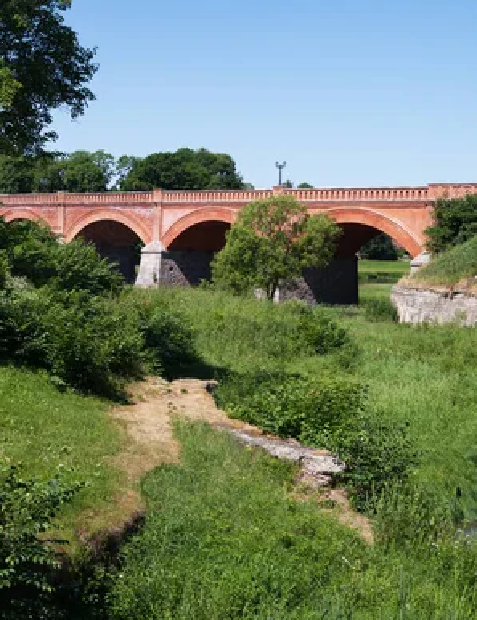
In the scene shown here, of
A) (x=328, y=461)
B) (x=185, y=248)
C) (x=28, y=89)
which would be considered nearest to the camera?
(x=328, y=461)

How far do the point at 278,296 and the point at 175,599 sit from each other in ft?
105

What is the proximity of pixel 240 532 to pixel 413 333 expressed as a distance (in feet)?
57.0

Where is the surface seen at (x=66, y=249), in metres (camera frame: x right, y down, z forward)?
(-3.95, -1.38, 20.04)

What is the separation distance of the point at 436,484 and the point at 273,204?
2215 cm

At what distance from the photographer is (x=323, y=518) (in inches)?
395

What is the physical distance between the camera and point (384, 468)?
11.5 m

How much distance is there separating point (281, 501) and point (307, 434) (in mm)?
2892

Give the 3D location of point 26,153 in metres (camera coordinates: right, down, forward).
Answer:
(-4.50, -3.32, 18.36)

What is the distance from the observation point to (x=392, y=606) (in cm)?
796

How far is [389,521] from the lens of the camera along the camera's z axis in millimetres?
10095

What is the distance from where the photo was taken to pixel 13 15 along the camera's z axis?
16629 mm

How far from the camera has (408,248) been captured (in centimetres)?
3656

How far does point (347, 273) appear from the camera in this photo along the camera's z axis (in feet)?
140

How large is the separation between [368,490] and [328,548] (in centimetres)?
245

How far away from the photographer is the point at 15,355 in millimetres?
13711

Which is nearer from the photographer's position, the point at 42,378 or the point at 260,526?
the point at 260,526

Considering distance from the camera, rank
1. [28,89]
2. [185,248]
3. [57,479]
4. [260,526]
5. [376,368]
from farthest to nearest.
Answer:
[185,248] > [376,368] > [28,89] > [260,526] > [57,479]

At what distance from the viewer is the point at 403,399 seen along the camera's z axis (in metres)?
17.3

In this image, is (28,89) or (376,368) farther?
(376,368)

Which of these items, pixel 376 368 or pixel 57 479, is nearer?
pixel 57 479

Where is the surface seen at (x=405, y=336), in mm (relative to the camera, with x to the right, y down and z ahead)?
(4675, 732, 24933)

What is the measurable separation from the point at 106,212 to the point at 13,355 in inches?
1380
